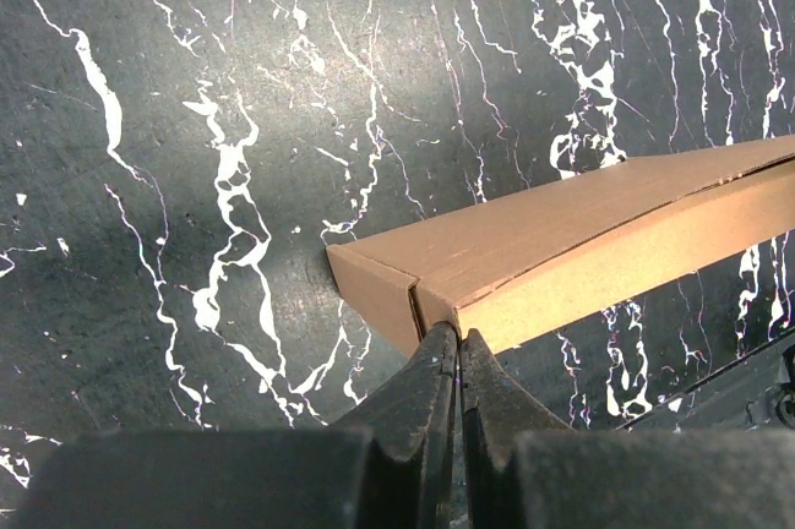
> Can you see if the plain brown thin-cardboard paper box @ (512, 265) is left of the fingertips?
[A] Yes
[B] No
B
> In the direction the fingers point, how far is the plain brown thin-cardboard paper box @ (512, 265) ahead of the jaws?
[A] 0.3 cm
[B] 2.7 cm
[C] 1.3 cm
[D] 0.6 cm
B
